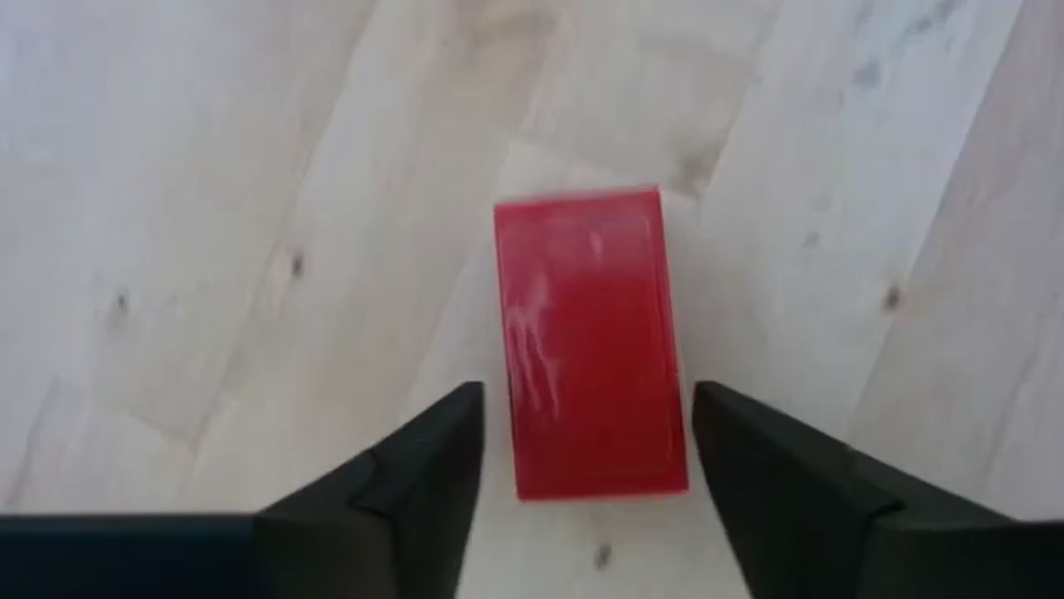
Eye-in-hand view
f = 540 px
Let's figure out how wide the red block at pixel (591, 340) is. Answer in m. Tell me briefly.
Answer: The span of the red block at pixel (591, 340) from edge to edge is 0.029 m.
Could you tell me how long the red block at pixel (591, 340) is in the real world in m? Tell me briefly.
Answer: The maximum extent of the red block at pixel (591, 340) is roughly 0.053 m.
